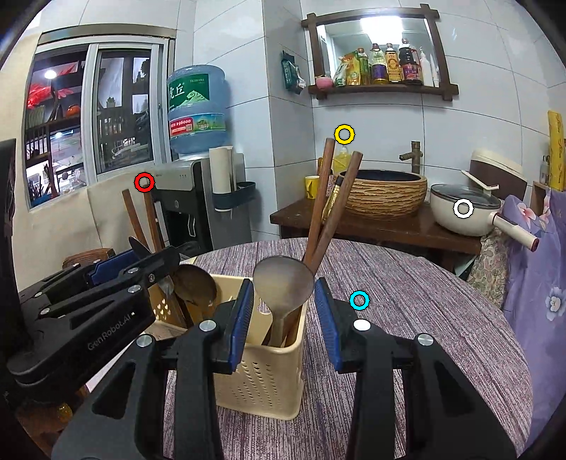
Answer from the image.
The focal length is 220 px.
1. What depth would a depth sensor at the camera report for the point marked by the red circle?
844 mm
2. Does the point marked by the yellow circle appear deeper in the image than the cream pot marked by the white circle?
yep
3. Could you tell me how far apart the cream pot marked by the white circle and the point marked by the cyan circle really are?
450 mm
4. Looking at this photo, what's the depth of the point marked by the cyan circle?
356 mm
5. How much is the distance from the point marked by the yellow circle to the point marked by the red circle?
1011 mm
